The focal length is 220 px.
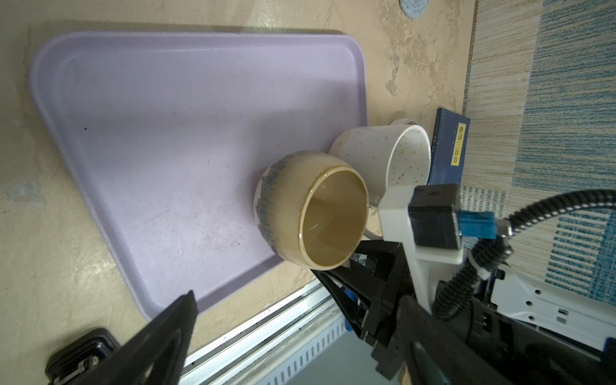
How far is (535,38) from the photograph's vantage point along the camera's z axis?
1.492 feet

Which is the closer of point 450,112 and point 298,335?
point 298,335

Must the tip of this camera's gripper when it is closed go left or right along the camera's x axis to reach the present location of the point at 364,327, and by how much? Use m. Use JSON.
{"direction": "right", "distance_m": 0.060}

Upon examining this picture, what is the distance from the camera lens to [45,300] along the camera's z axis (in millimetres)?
152

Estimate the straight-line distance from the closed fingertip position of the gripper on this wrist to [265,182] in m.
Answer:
0.114

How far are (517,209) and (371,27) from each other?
558mm

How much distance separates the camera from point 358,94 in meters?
0.296

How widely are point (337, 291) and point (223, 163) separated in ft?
0.536

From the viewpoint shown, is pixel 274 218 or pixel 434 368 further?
pixel 274 218

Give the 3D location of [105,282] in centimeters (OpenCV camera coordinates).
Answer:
(-15.1, 7.2, 17.0)

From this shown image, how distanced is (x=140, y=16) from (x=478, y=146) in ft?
2.360

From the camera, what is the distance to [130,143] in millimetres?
163

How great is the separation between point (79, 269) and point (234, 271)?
0.122 metres

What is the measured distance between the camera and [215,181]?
0.672 ft

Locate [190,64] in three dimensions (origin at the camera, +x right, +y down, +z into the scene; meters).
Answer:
(-0.087, -0.093, 0.178)

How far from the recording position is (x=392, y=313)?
16.8cm

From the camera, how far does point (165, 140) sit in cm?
17.6

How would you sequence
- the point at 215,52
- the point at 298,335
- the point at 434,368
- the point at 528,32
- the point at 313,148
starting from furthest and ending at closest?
the point at 528,32
the point at 298,335
the point at 313,148
the point at 215,52
the point at 434,368

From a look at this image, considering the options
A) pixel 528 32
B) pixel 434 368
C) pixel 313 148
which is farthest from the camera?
pixel 528 32

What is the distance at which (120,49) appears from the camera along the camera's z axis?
15.0 centimetres

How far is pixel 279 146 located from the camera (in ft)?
0.786

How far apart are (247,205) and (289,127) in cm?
9.3

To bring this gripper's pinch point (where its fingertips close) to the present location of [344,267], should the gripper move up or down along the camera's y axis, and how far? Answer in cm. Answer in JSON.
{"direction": "down", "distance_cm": 2.1}

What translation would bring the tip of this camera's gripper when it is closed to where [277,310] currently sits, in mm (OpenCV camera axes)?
(-24, 101, 187)

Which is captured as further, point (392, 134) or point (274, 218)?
point (392, 134)

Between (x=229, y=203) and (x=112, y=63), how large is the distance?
5.20 inches

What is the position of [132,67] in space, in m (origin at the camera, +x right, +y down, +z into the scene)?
(-0.119, -0.080, 0.157)
